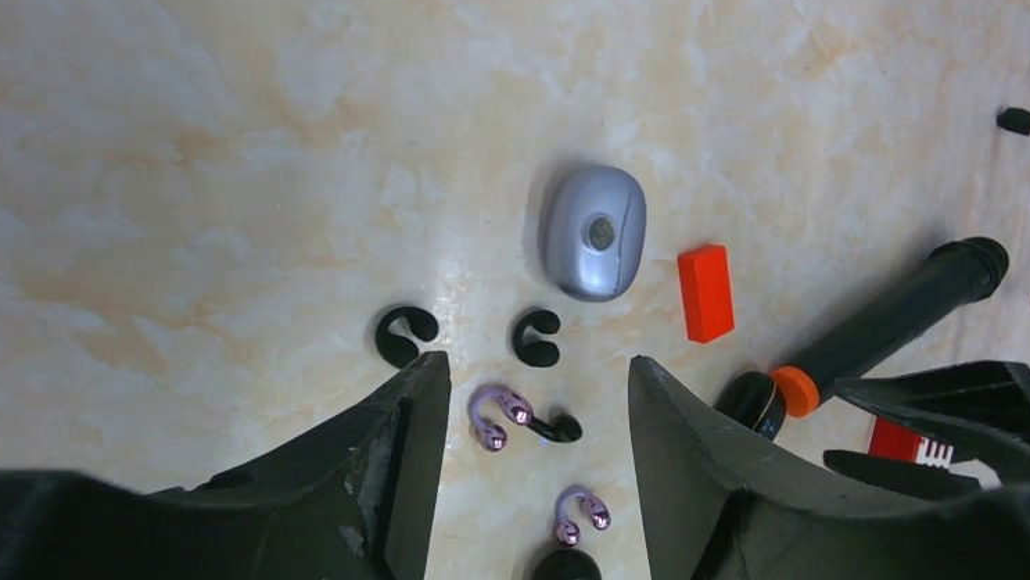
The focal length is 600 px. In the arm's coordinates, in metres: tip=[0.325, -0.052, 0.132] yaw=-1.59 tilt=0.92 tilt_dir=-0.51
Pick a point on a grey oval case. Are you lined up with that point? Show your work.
Grey oval case: pixel (594, 232)
Where the gripper would land if lowered straight down: (388, 317)
Offset right in the image ≈ 0.085 m
Offset up in the image ≈ 0.035 m
Image right, in the arm's axes = (cos(yaw), sin(yaw)) = (cos(-1.59), sin(-1.59)) = (-0.019, -1.000)
Image up, in the arm's axes = (-sin(yaw), cos(yaw)) = (1.000, -0.019)
Move = offset right * image right + offset up * image up = 0.085 * (-0.019, -1.000) + 0.035 * (1.000, -0.019) = (0.033, -0.086) m
Goal = tip + move = (0.325, -0.052) + (0.033, -0.086) = (0.358, -0.138) m
Length of the move = sqrt(0.033^2 + (-0.086)^2) = 0.092 m
Lined up (within 0.02 m)? 0.092 >= 0.02, so no
